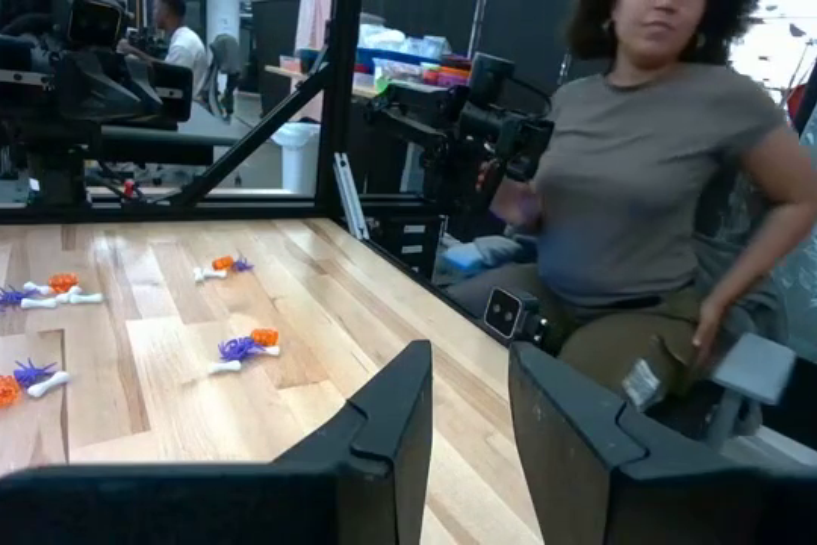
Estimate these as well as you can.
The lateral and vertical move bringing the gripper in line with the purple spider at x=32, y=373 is 291 mm left and 126 mm down.
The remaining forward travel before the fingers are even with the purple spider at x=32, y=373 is 202 mm.
